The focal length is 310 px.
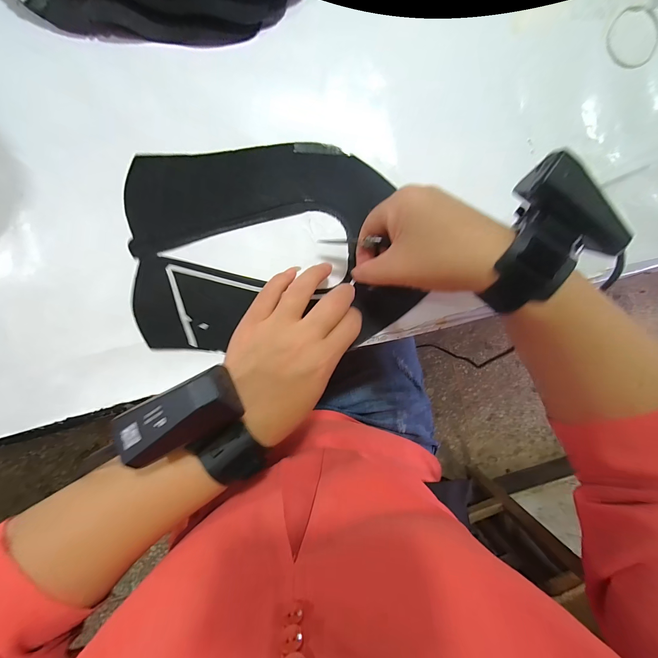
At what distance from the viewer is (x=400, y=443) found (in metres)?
0.399

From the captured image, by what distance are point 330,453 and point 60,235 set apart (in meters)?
0.303

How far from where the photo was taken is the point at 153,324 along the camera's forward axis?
10.39 inches

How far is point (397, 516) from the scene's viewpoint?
0.759 ft

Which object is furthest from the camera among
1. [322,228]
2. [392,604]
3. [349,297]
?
[322,228]

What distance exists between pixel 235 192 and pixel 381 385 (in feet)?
0.934

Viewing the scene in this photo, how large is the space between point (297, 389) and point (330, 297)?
0.229 ft

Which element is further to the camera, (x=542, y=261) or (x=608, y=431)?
(x=608, y=431)

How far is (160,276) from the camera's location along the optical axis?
0.261m

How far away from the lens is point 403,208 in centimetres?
21.7

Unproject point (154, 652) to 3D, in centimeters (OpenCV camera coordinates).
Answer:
(-8.8, 16.5, 15.8)

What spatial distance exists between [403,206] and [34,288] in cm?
30.3

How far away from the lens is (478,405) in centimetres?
120.8

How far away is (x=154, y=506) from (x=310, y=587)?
0.110 metres

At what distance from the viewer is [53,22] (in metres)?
0.248

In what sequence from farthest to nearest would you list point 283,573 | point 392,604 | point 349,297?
point 349,297
point 283,573
point 392,604

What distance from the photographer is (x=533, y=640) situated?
5.84 inches

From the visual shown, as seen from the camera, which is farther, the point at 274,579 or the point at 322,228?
the point at 322,228

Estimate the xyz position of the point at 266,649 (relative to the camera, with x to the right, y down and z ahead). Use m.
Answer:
(-0.031, 0.161, 0.155)

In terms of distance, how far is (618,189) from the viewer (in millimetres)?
310

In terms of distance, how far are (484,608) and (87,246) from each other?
0.367 metres

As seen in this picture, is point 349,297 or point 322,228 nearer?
point 349,297

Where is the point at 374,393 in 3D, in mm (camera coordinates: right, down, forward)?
(61, 87, 415)
